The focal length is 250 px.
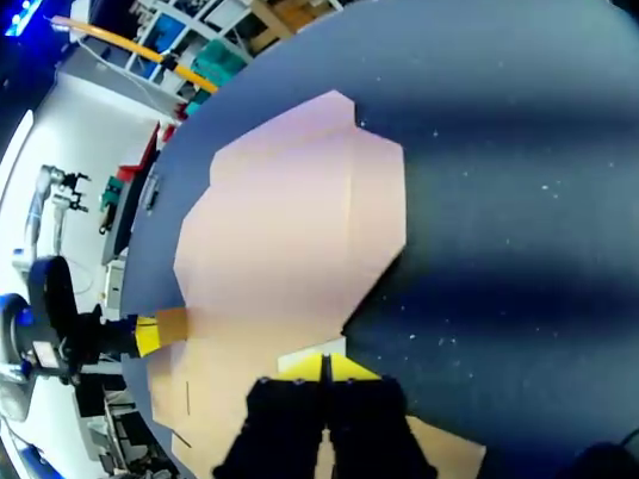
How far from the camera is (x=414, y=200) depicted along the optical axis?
125mm

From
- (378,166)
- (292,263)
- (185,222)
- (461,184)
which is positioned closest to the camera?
(461,184)

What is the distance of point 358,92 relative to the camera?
0.572 feet

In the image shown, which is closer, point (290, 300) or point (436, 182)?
point (436, 182)

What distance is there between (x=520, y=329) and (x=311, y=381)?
90 mm

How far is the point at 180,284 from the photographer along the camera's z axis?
0.258 metres

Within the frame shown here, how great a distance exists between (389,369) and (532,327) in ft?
0.237

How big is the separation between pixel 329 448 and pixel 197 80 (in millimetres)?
1162

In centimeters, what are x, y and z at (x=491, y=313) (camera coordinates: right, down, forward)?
(7.6, 3.1, 8.7)

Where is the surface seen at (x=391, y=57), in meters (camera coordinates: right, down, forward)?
(0.060, -0.157, 0.166)

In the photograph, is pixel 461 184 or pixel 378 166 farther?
pixel 378 166

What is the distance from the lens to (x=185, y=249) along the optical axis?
26.7 cm

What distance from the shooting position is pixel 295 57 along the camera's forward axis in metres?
0.268

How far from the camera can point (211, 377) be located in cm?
18.8

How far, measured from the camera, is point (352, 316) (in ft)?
0.421

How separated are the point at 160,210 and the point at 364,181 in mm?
430

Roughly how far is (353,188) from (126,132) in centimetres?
358.2

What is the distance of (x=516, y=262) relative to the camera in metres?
0.086

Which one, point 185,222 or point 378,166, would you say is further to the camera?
point 185,222

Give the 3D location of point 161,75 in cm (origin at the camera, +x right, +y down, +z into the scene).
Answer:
(-201.8, -216.0, 221.3)

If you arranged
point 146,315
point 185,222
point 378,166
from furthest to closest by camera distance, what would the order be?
point 146,315 → point 185,222 → point 378,166

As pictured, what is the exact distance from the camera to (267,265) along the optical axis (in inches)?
6.91

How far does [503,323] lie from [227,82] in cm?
56.3
